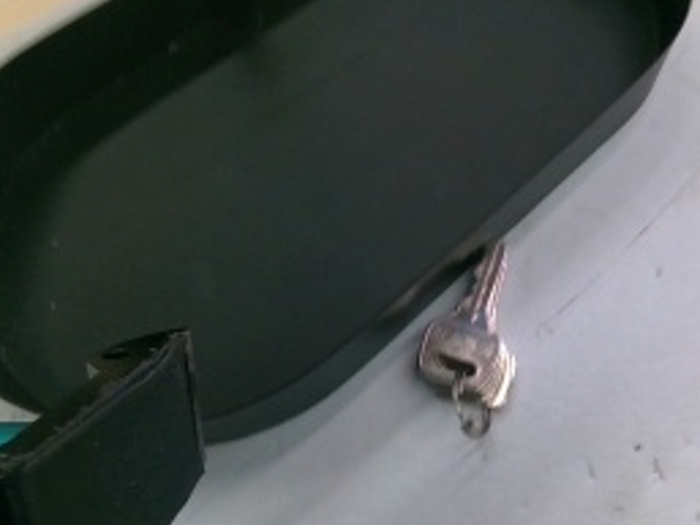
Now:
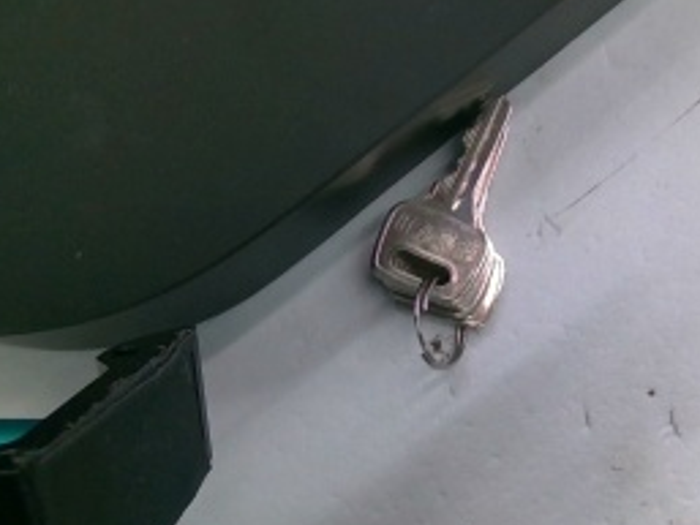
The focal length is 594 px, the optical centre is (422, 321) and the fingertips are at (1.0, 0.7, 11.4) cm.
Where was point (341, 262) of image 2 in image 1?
[393, 367]
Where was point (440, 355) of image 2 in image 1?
[474, 429]
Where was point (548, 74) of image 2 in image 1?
[530, 222]
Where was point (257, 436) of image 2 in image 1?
[338, 504]
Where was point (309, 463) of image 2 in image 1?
[379, 522]
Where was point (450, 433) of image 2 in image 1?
[487, 491]
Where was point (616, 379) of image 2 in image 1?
[609, 439]
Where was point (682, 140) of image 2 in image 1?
[633, 260]
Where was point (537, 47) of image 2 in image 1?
[521, 205]
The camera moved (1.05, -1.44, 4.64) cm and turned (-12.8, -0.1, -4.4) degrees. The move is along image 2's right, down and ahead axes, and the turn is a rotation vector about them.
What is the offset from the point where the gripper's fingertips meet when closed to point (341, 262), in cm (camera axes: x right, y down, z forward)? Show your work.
Same point in image 1: (393, 367)
Lens distortion: small
Corrected for the turn = (393, 367) rotated by (12.8, 0.1, 4.4) degrees = (395, 231)
Shift in x = 395 − 341 = 54 px
Pixels from centre = 395 − 422 = -27 px
Depth = (focal length × move right − pixels from centre × move ahead) / shift = (594 × 1.05 − (-27) × 4.64) / 54 = (623.7 − (-125.28)) / 54 = 748.98 / 54 = 13.9 cm
Right of the camera = (x − centre x) × depth / focal length = (341 − 422) × 13.9 / 594 = -1.9 cm
Down from the camera = (y − centre y) × depth / focal length = (262 − 321) × 13.9 / 594 = -1.4 cm
From the fingertips = (right, down, depth) − fingertips = (-1.9, -1.4, 13.9) − (1.0, 0.7, 11.4) = (-2.9, -2.1, 2.5) cm
Between the fingers? no
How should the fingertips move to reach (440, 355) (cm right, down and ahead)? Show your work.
Same point in image 1: (474, 429)
Lens distortion: small
Corrected for the turn = (474, 429) rotated by (12.8, 0.1, 4.4) degrees = (471, 299)
Shift in y = 299 − 355 = -56 px
Pixels from centre = 299 − 321 = -22 px
Depth = (focal length × move down − pixels from centre × move ahead) / shift = (594 × (-1.44) − (-22) × 4.64) / (-56) = (-855.36 − (-102.08)) / (-56) = -753.28 / (-56) = 13.5 cm
Right of the camera = (x − centre x) × depth / focal length = (440 − 422) × 13.5 / 594 = 0.4 cm
Down from the camera = (y − centre y) × depth / focal length = (355 − 321) × 13.5 / 594 = 0.8 cm
From the fingertips = (right, down, depth) − fingertips = (0.4, 0.8, 13.5) − (1.0, 0.7, 11.4) = (-0.6, 0.1, 2.1) cm
Between the fingers? no
